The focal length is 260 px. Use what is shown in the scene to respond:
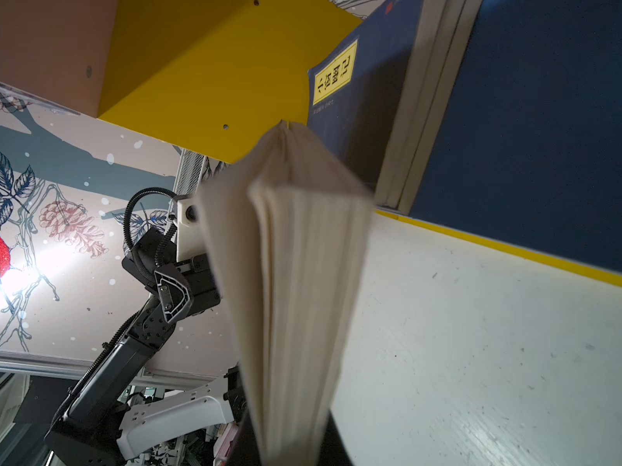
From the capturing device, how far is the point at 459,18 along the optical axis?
0.15m

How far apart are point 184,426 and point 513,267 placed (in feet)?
1.75

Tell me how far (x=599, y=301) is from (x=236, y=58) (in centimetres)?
36.9

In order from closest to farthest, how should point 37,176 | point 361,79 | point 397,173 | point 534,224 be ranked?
point 534,224 < point 397,173 < point 361,79 < point 37,176

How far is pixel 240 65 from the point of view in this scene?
286 mm

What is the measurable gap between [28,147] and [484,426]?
0.94 metres

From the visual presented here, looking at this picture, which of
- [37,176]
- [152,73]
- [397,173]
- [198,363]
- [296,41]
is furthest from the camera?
[198,363]

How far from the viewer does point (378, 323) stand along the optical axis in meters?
0.39

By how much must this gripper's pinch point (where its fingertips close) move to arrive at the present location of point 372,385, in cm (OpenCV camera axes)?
(9.2, 14.7, 27.8)

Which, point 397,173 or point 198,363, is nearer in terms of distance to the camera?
point 397,173

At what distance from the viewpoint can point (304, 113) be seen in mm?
319

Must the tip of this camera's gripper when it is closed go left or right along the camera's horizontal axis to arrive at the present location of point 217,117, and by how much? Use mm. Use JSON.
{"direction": "left", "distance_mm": 98}

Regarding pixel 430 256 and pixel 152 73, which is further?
pixel 430 256

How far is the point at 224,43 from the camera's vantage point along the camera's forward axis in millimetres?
277

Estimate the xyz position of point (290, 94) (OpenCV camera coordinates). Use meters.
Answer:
(-0.026, -0.154, 0.309)

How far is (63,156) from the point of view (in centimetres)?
58.4

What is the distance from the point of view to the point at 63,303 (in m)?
0.66

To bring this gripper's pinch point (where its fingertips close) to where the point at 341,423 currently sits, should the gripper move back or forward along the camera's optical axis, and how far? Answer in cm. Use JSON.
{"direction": "back", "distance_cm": 2.5}

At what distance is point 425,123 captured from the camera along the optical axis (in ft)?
0.53

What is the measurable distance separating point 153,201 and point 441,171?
713 mm

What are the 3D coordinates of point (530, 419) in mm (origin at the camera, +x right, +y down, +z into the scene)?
(164, 131, 216)

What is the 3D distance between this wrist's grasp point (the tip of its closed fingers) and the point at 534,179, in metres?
0.12

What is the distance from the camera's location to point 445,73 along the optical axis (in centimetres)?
15.9

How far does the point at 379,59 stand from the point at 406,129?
0.06 m

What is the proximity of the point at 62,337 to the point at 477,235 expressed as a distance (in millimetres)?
984

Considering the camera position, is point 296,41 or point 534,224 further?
point 296,41

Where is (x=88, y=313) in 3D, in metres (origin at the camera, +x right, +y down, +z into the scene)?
(-0.622, 0.210, 0.681)
